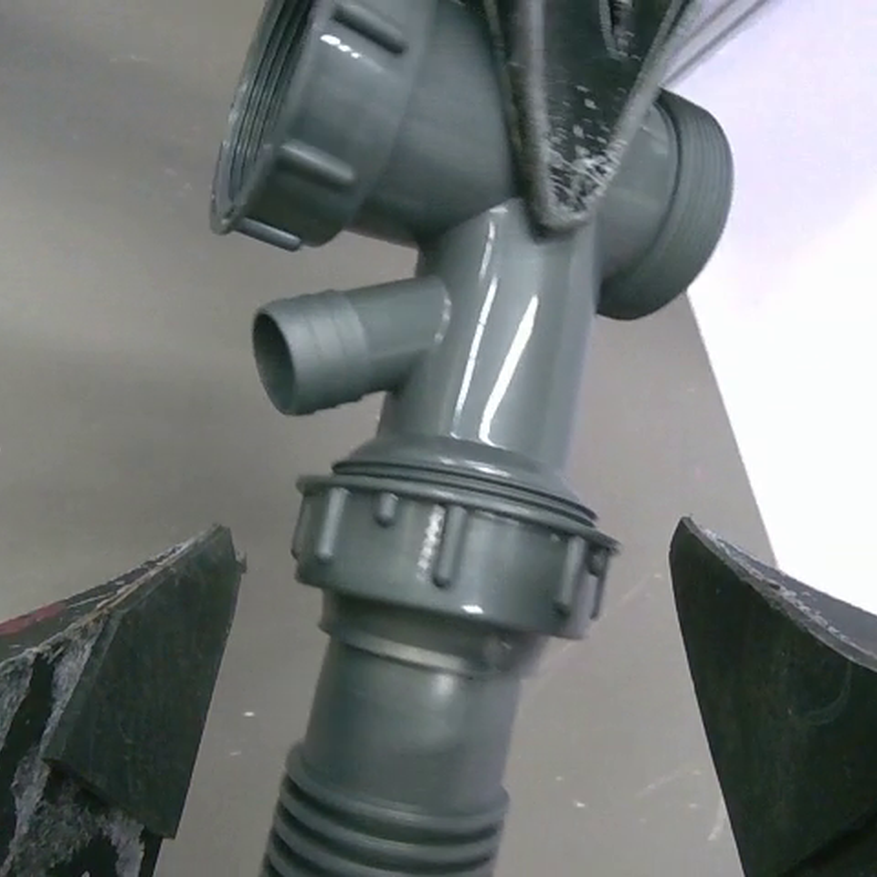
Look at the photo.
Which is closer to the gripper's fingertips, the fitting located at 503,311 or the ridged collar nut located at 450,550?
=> ridged collar nut
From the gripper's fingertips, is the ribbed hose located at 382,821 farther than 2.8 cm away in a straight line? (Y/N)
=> Y.
